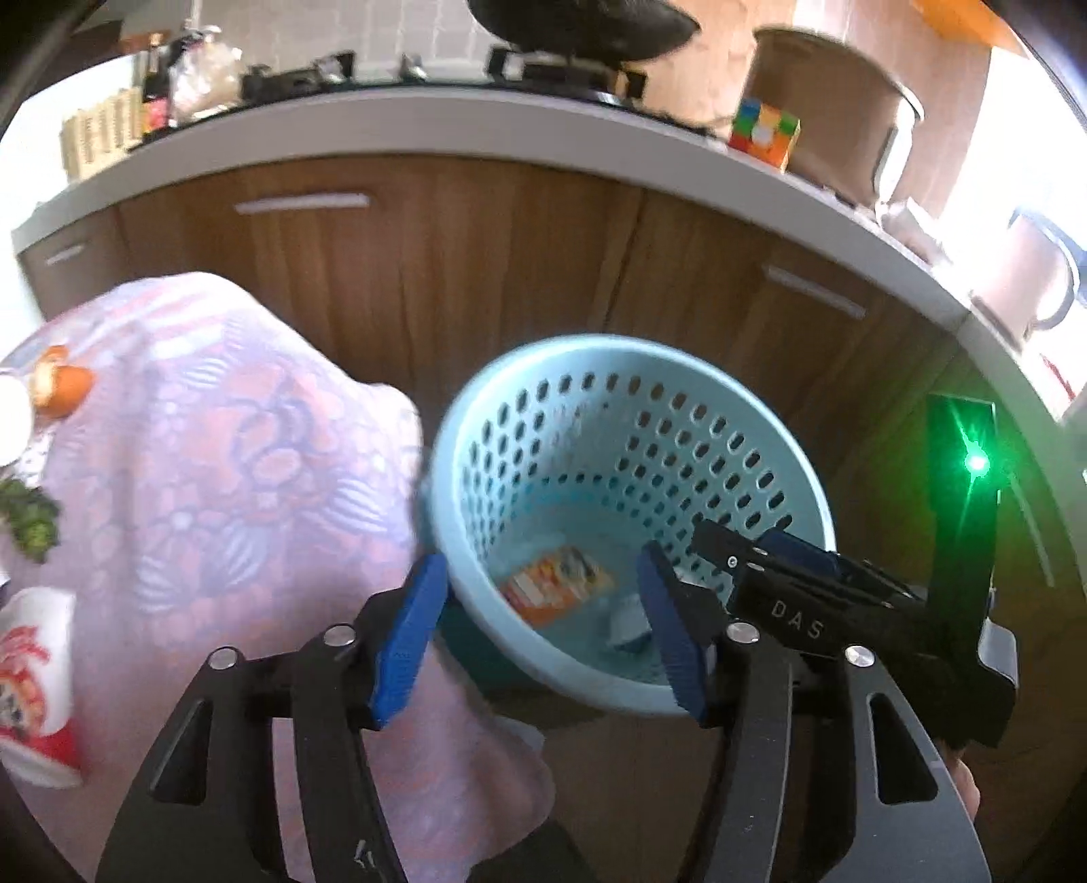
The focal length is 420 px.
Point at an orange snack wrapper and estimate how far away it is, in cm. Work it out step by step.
Location: (558, 585)
Opposite edges: (539, 555), (570, 610)
Apparent size = √((570 - 539)² + (610 - 555)²) = 63 px
Real size ≈ 6.6 cm
Depth = focal length × real size / apparent size = 420 × 6.6 / 63 = 44.0 cm
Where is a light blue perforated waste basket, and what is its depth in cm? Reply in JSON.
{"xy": [782, 442], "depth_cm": 28.6}
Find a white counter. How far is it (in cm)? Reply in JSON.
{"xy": [408, 130], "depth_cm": 23.2}
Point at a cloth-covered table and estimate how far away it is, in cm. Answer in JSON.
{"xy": [225, 442], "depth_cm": 14.4}
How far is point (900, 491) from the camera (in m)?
0.469
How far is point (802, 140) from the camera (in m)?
0.347
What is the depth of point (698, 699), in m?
0.066
